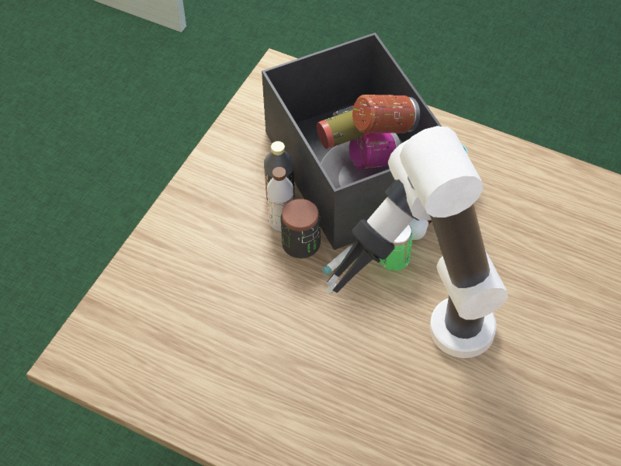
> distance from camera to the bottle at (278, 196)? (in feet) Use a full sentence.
From where the picture was taken, the bottle at (278, 196) is about 8.1 ft away.
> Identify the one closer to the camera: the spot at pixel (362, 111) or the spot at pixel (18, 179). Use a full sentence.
Of the spot at pixel (362, 111) and the spot at pixel (18, 179), nearest the camera position is the spot at pixel (362, 111).
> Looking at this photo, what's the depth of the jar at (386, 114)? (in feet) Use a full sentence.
As far as I can tell, the jar at (386, 114) is 8.0 ft from the camera.
